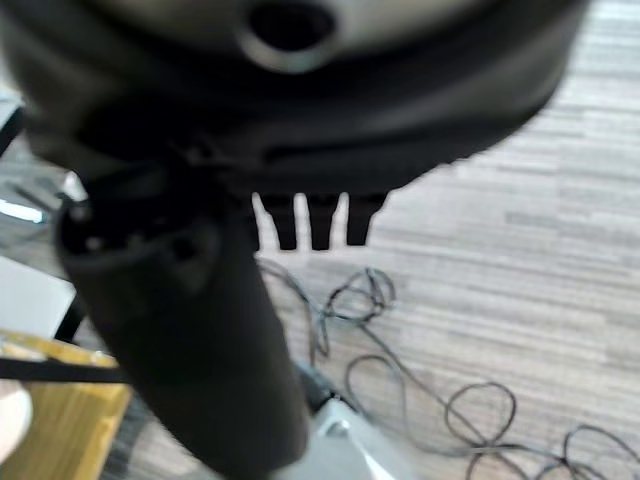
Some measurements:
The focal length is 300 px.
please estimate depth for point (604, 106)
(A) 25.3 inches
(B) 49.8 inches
(A)
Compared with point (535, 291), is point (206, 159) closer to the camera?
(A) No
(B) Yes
(B)
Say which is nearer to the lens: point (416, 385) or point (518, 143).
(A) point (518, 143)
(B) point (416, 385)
(B)
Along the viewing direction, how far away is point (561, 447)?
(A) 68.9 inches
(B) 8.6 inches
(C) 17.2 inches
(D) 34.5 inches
(C)
